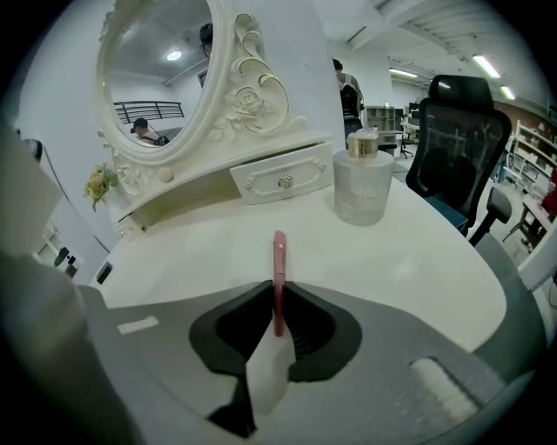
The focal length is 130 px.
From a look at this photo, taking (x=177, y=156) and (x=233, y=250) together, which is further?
(x=177, y=156)

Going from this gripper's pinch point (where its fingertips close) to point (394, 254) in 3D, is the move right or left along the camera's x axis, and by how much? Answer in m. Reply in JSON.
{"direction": "right", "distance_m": 0.124}

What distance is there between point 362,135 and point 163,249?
369 mm

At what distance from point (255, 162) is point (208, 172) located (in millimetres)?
96

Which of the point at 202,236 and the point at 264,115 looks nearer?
the point at 202,236

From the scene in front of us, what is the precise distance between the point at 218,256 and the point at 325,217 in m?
0.15

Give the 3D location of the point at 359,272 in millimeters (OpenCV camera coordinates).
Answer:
(76, 50, 105)

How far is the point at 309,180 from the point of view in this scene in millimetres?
209

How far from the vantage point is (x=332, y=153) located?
19.8 cm

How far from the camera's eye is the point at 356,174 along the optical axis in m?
0.12

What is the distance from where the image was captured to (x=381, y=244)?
0.12m

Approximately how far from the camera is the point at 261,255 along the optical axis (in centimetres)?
15.1

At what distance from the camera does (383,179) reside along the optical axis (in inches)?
4.34

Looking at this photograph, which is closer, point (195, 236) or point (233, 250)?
point (233, 250)

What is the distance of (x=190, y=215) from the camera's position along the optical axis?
12.05 inches

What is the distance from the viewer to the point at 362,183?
0.12 m

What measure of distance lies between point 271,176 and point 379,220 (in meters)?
0.17

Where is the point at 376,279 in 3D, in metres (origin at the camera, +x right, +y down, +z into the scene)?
(0.087, 0.054, 0.094)

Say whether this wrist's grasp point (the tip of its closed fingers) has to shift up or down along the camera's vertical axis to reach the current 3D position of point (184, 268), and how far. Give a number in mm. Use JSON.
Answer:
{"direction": "down", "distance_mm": 21}

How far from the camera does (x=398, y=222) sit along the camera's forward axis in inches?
5.03

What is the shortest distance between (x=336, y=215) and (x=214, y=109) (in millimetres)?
343

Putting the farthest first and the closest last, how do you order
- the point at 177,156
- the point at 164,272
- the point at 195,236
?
the point at 177,156 > the point at 195,236 > the point at 164,272

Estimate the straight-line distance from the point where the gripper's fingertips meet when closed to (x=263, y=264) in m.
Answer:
0.04

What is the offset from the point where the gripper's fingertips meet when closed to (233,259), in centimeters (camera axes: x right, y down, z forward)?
(-4.9, -0.2, 5.1)

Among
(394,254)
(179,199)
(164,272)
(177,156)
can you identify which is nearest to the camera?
(394,254)

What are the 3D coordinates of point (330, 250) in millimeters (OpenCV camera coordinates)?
(56, 34, 132)

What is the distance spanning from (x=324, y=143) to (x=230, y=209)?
215mm
